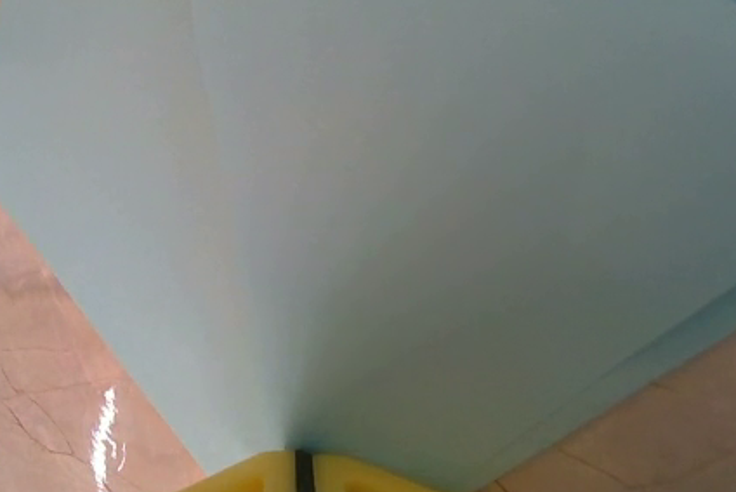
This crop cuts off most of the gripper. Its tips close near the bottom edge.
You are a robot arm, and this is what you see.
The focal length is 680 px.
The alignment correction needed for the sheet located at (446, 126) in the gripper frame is 1 centimeter to the right and 5 centimeters up.
